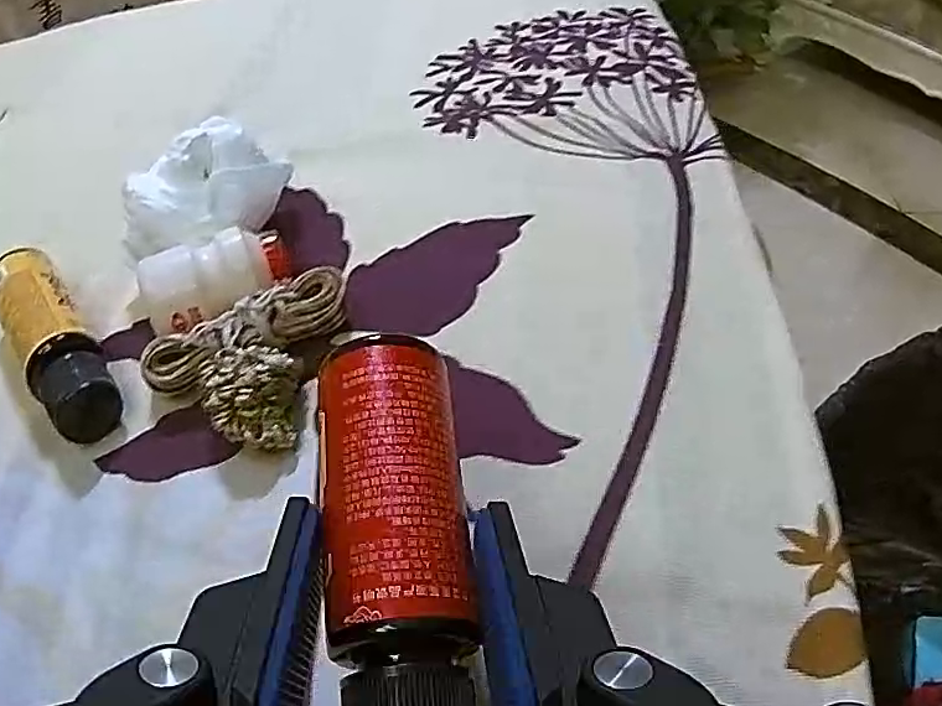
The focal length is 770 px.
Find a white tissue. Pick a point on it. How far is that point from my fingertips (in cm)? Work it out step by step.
Where the fingertips would meet: pixel (407, 549), depth: about 12.9 cm
White tissue: pixel (215, 177), depth: about 20.7 cm
Forward = object depth - fingertip depth = 20.7 - 12.9 = 7.8 cm
Right of the fingertips: about -5.3 cm
Down from the fingertips: about -8.1 cm
Distance = sqrt(forward^2 + right^2 + down^2) = sqrt(7.8^2 + (-5.3)^2 + (-8.1)^2) = 12.4 cm
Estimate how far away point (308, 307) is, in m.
0.190
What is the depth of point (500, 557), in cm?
10.1
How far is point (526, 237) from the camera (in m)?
0.213
